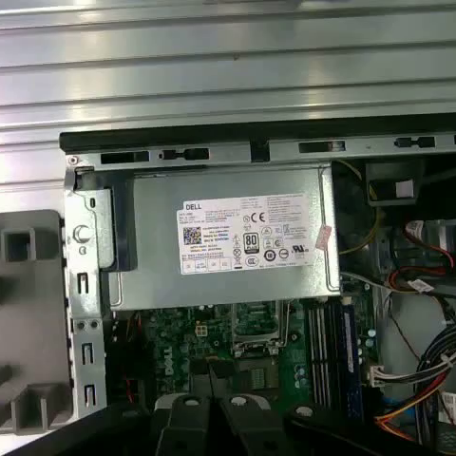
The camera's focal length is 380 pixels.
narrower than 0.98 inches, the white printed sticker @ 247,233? no
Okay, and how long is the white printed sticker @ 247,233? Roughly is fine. 3 inches
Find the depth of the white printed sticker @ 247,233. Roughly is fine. 9 inches
